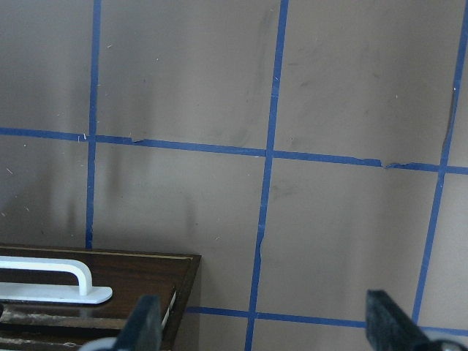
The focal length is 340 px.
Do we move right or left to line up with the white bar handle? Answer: Left.
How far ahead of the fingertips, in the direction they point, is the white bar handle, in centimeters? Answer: About 18.5 cm.
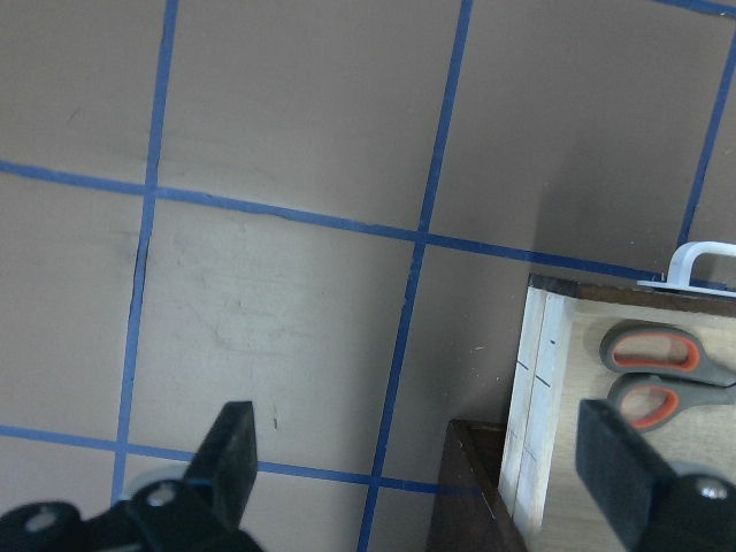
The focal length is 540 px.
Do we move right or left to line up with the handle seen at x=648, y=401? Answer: Right.
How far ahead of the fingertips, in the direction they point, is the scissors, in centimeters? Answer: About 21.6 cm.
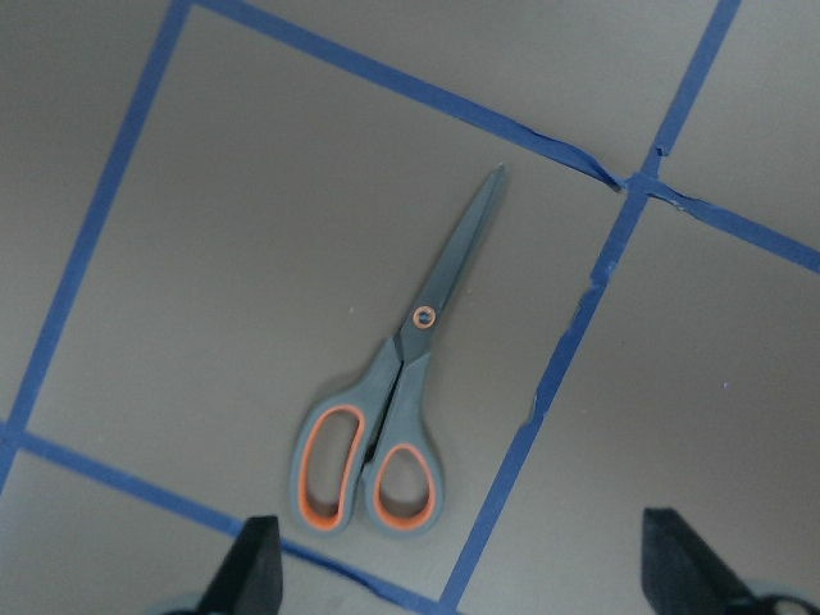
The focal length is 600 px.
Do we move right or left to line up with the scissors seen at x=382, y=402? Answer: Left.
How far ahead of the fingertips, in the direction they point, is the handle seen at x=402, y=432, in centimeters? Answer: About 13.2 cm.
